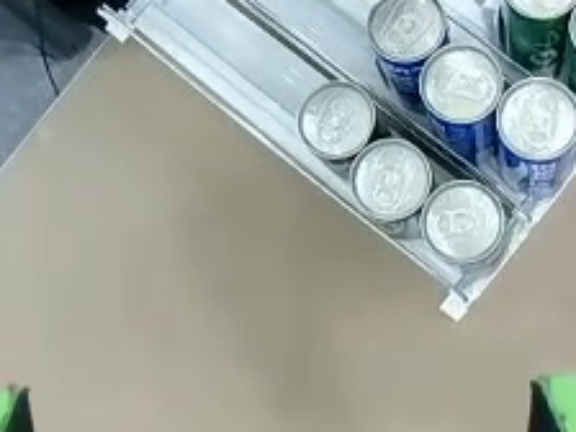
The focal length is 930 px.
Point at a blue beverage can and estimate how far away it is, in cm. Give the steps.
Position in the image: (461, 75)
Opposite edges: (425, 104), (497, 104)
Size in the image = 497 - 425 = 72 px
Real size ≈ 4.4 cm
Depth = focal length · real size / size in the image = 930 · 4.4 / 72 = 56.8 cm
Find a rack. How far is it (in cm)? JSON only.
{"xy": [255, 11], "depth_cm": 75.6}
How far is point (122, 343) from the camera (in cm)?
71.4
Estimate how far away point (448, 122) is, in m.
0.56
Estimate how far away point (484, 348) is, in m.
0.65
